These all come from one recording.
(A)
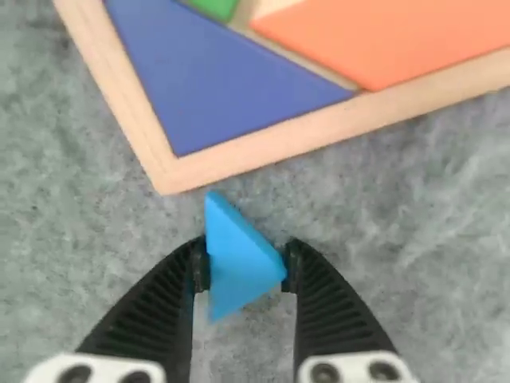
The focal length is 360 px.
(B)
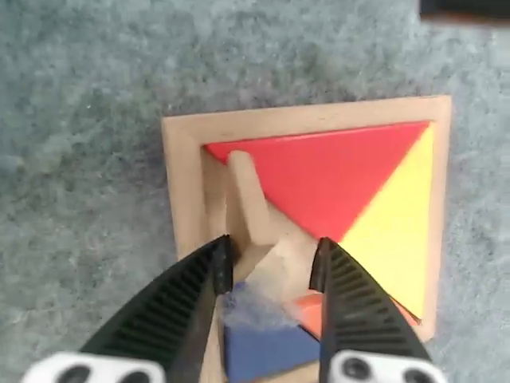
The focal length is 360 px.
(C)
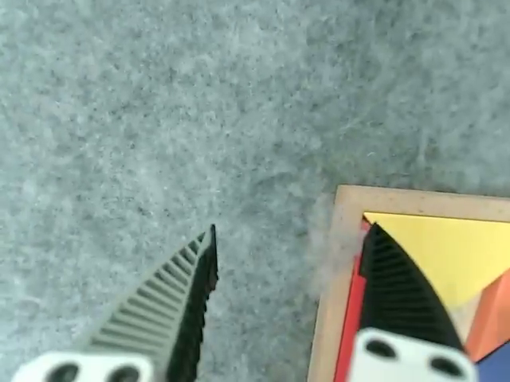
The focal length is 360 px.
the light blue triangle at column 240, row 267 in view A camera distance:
11.2 centimetres.
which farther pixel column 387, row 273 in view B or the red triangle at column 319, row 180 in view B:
Pixel column 387, row 273 in view B.
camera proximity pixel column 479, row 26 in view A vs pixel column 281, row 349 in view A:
Pixel column 479, row 26 in view A.
